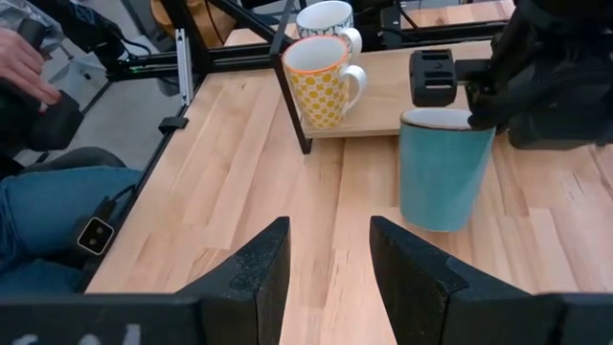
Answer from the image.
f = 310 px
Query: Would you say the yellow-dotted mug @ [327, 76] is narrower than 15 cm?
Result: yep
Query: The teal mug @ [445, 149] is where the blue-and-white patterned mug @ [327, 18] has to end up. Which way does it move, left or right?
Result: right
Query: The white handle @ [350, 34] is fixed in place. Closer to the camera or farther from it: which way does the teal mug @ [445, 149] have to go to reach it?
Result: farther
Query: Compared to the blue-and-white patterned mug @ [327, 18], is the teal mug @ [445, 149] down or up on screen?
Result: down
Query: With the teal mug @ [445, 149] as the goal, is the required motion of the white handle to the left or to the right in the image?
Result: right
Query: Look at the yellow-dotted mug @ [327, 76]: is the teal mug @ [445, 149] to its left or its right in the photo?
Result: right
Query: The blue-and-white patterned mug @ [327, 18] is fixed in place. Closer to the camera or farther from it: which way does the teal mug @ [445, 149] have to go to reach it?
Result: farther
